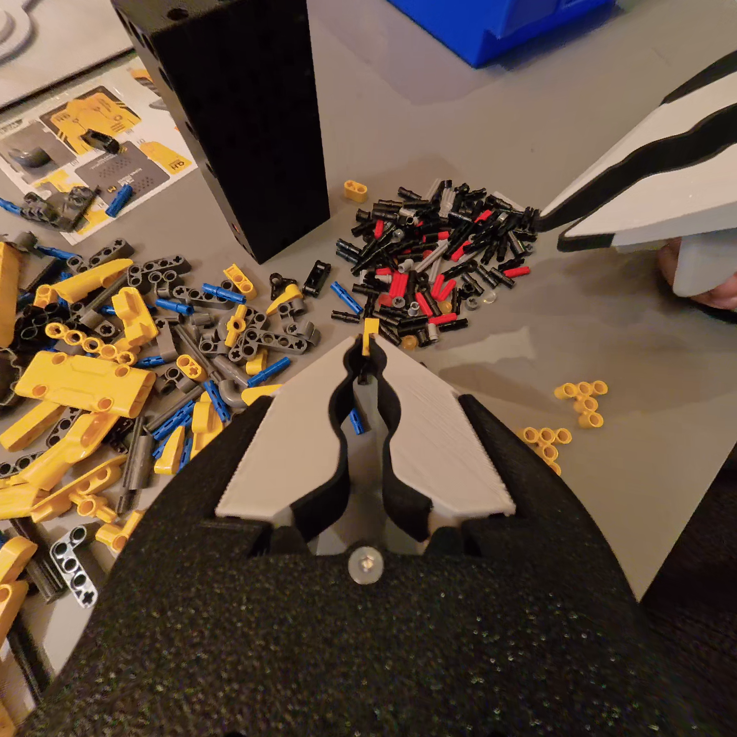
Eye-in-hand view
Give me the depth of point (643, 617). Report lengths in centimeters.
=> 13.9 cm.
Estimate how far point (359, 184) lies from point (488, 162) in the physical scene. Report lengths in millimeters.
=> 97 mm.
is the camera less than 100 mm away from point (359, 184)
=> No.
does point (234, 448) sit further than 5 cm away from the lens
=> Yes.
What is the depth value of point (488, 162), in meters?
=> 0.220 m.
